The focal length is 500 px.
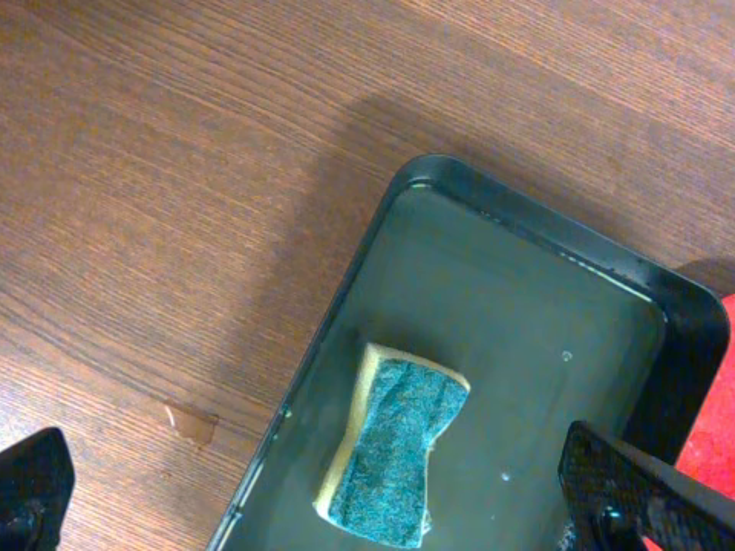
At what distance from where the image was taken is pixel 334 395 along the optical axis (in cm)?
27.7

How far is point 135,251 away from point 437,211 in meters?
0.17

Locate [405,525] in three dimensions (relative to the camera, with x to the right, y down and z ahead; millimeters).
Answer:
(18, 125, 249)

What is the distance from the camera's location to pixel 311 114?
0.29m

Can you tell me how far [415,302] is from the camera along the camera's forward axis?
28.6 cm

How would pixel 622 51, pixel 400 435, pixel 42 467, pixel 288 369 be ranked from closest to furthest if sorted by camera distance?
1. pixel 42 467
2. pixel 400 435
3. pixel 288 369
4. pixel 622 51

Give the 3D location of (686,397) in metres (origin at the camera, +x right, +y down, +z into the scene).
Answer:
(0.162, 0.062, 0.268)

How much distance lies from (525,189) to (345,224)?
0.11 meters

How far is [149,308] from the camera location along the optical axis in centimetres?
26.9

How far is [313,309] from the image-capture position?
281mm

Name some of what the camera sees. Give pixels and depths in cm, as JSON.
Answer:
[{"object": "sponge", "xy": [394, 446], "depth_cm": 25.0}, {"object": "black tray", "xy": [548, 328], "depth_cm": 29.5}]

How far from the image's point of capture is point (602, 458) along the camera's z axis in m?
0.09

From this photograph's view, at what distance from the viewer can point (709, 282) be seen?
0.31m

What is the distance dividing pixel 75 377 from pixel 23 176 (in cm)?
11.8

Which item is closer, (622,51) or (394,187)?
(394,187)

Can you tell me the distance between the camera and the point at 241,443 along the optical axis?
271 millimetres

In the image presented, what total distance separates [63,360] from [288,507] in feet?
0.49

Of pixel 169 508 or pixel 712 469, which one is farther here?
pixel 712 469
